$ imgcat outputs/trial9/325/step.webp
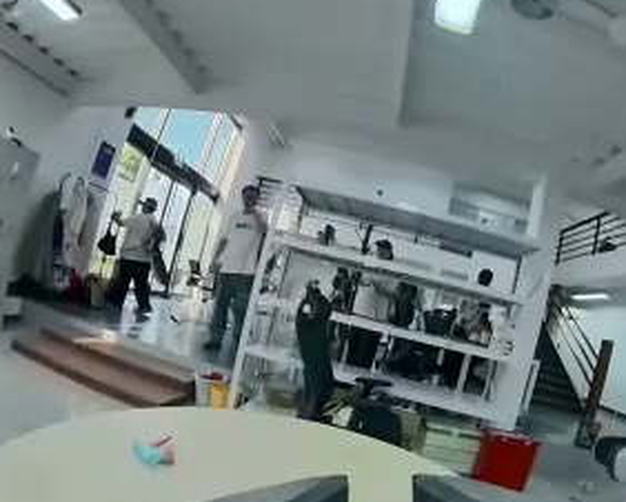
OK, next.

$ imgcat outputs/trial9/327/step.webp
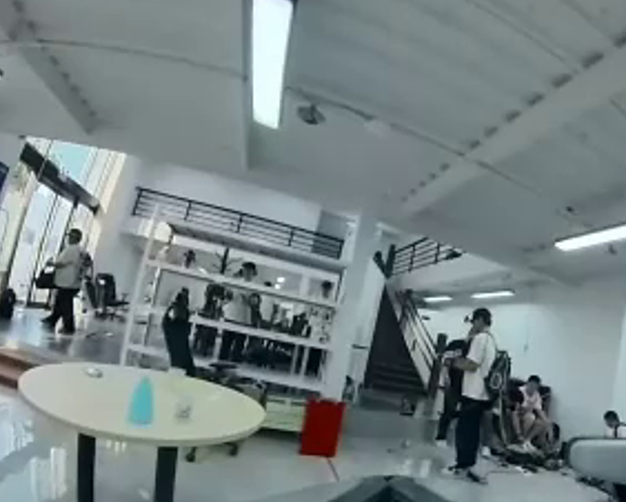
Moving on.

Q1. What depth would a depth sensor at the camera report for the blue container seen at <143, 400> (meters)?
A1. 0.96 m

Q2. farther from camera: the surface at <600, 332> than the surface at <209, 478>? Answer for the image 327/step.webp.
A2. yes

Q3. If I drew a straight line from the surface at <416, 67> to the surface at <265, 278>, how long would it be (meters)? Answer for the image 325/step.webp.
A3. 1.89 m

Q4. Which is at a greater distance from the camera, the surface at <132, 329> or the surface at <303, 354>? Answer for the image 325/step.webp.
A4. the surface at <132, 329>

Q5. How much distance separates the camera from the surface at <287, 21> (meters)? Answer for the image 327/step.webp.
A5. 1.55 m

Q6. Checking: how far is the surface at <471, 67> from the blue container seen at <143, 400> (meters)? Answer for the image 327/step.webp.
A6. 2.36 m

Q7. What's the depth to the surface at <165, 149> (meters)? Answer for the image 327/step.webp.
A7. 3.81 m

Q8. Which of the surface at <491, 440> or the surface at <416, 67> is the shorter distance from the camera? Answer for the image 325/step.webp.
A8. the surface at <491, 440>

